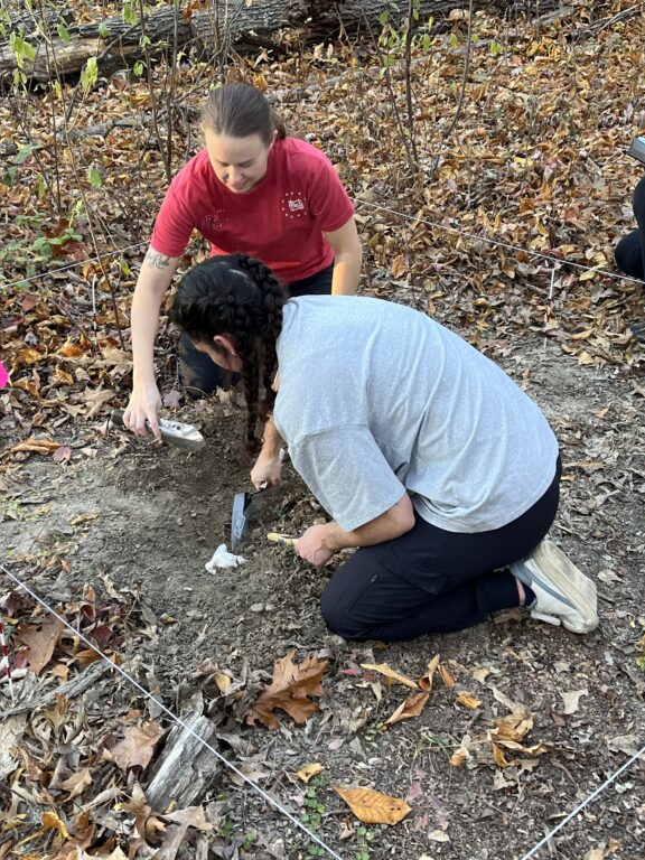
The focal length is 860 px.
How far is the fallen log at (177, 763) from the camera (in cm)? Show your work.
Edges: (205, 716), (158, 812)
Real size ~ 28.8 cm
Apparent size = sqrt((205 - 158)**2 + (812 - 716)**2) = 107 px
Distance = focal length * real size / apparent size = 860 * 28.8 / 107 = 231.5 cm
